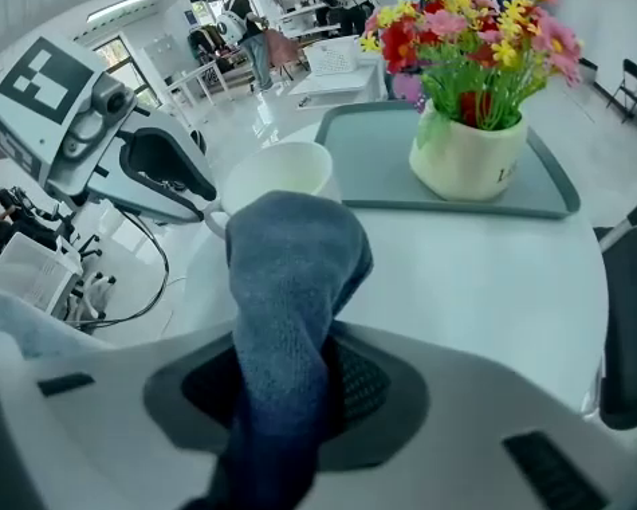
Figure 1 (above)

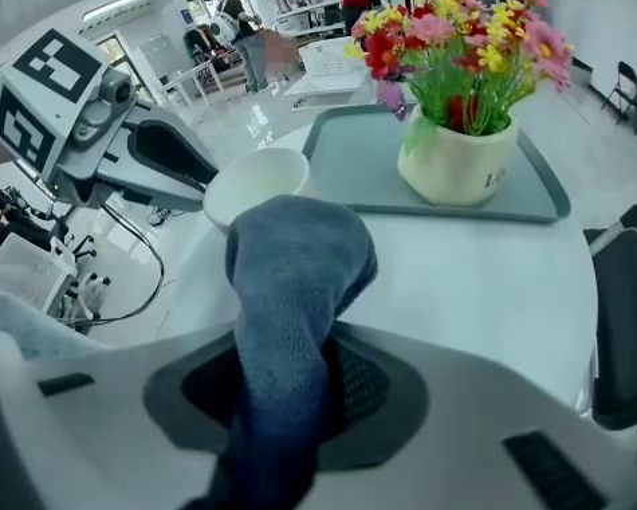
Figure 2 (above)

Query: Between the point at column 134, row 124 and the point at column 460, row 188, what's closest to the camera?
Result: The point at column 134, row 124
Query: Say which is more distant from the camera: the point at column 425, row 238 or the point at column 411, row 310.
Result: The point at column 425, row 238
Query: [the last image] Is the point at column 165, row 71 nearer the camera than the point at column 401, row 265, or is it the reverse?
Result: The point at column 401, row 265
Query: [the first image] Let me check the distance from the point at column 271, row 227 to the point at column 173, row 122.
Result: 149 mm
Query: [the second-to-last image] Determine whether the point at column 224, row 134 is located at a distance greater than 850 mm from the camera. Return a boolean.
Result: True
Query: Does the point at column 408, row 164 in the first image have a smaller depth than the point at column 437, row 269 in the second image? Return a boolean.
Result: False
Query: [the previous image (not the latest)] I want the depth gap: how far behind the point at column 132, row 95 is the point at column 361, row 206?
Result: 120 mm
